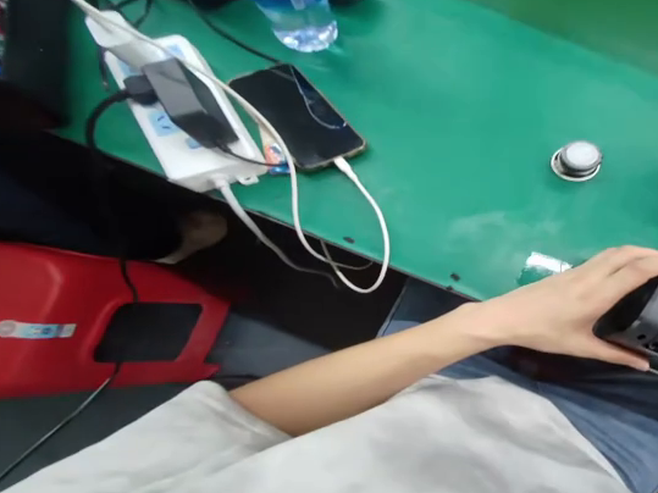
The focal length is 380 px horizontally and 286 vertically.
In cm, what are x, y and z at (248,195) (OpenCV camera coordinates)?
(-6.9, -6.4, 44.5)

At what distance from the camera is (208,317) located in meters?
1.14

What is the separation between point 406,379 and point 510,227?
21.5 centimetres

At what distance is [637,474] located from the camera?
1.102 feet

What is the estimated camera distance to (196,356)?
112.9 cm

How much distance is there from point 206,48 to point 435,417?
0.55m

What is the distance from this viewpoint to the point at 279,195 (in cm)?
43.8

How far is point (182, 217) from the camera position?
1215mm

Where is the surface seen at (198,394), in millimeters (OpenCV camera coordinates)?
(-93, 150, 334)

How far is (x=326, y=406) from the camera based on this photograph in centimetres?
33.2

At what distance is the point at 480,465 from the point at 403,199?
328 mm

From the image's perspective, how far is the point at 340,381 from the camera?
337mm

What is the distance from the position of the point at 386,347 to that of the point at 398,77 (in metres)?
0.37

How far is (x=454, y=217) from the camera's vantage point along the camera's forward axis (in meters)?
0.37

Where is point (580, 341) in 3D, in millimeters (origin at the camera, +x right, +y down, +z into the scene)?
(190, 97, 250)

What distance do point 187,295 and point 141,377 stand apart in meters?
0.25

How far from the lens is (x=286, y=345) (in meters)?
1.14
